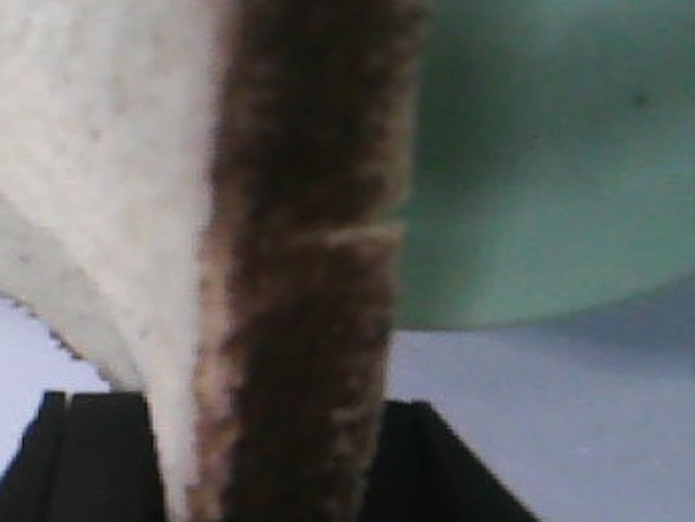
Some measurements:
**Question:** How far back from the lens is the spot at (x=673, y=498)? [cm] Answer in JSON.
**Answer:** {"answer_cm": 15.2}

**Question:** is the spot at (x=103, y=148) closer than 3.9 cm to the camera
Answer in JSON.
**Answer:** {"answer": false}

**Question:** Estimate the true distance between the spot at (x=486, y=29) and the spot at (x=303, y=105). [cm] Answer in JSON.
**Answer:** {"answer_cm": 6.3}

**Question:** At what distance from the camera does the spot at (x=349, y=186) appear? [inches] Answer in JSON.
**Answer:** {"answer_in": 2.8}

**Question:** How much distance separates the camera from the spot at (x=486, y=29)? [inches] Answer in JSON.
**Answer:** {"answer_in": 4.8}

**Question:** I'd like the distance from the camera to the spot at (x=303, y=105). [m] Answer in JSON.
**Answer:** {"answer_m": 0.066}

